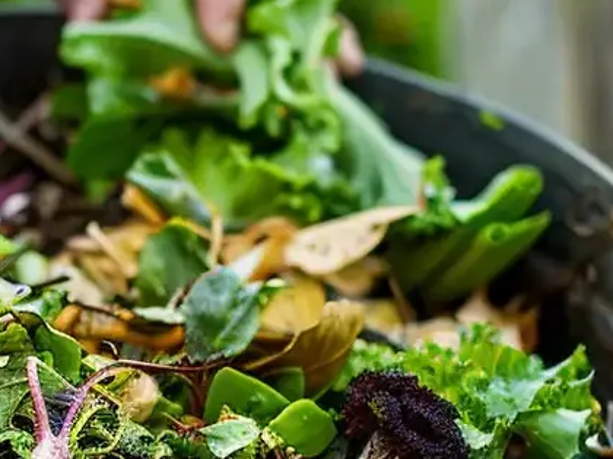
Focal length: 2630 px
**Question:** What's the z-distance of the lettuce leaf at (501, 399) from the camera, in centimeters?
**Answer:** 84.4cm.

